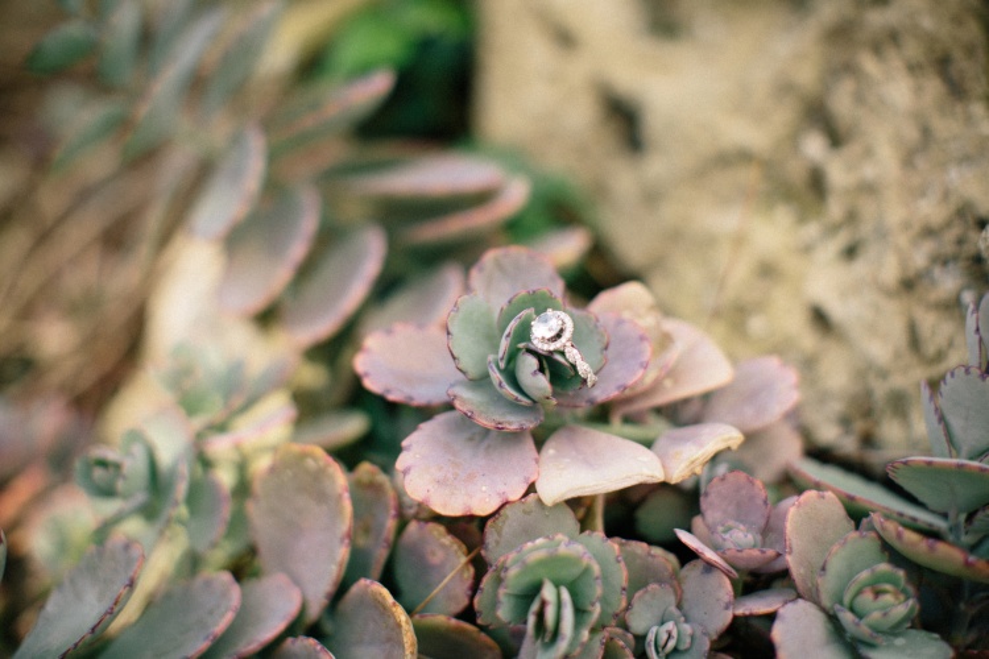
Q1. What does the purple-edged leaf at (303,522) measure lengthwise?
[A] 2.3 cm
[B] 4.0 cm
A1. B

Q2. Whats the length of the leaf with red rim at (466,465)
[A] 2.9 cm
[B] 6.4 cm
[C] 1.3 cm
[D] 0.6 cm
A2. A

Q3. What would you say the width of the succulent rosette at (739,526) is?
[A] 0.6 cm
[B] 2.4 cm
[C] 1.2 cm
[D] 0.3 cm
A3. B

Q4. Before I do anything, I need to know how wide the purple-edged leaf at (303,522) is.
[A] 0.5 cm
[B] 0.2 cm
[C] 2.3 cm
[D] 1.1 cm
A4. C

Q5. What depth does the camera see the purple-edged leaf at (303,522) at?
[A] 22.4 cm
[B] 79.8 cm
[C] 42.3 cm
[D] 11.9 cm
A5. A

